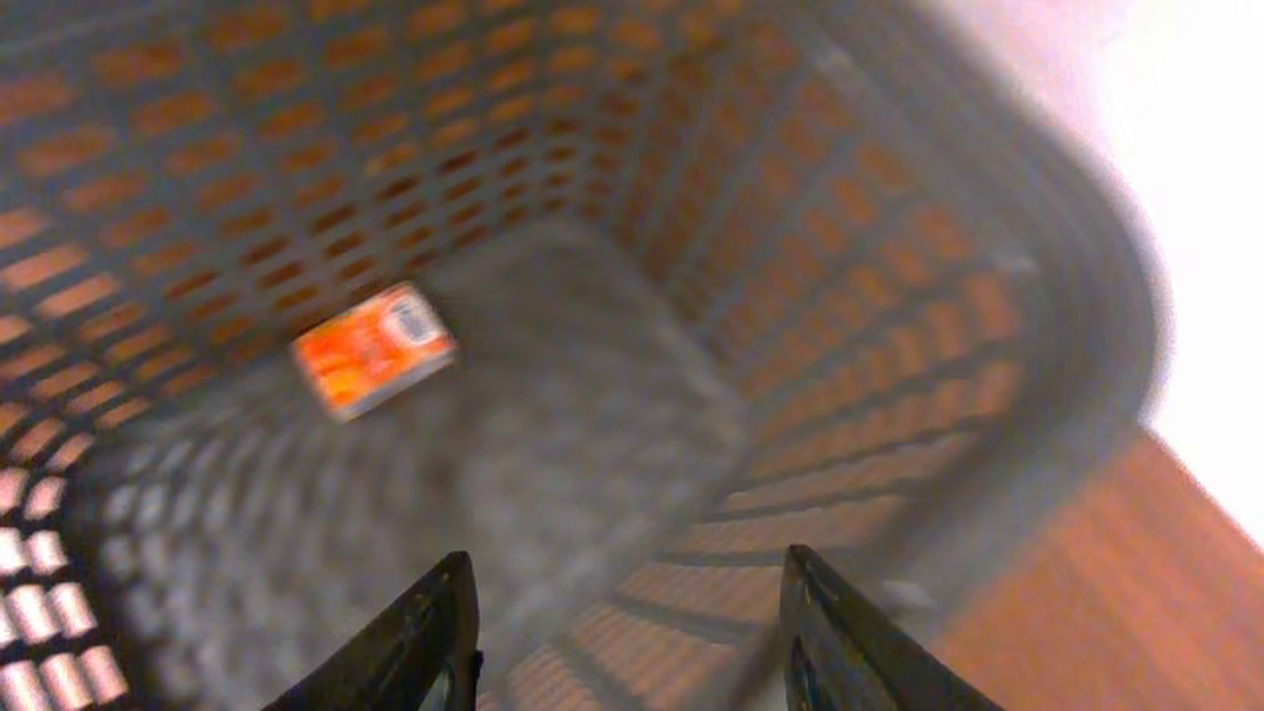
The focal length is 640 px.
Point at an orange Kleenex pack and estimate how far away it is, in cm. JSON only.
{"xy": [384, 344], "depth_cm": 38.1}
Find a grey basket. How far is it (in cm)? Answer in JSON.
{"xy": [836, 374], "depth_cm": 33.6}
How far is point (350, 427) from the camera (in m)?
0.378
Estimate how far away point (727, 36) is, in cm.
28.7
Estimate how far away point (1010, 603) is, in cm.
44.9
